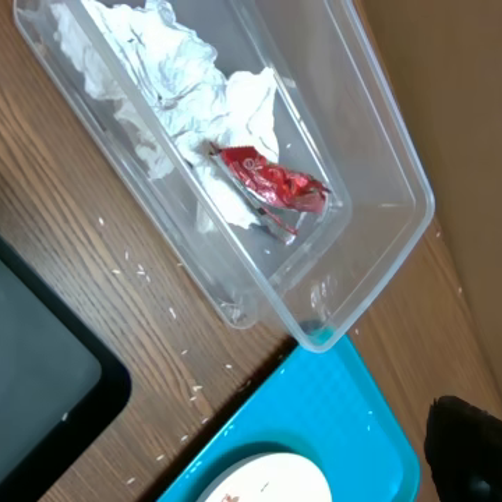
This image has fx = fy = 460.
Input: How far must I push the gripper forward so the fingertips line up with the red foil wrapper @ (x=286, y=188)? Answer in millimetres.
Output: About 314 millimetres.
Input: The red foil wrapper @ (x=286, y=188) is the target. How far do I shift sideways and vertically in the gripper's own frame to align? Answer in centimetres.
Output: Right 6.5 centimetres and down 5.4 centimetres.
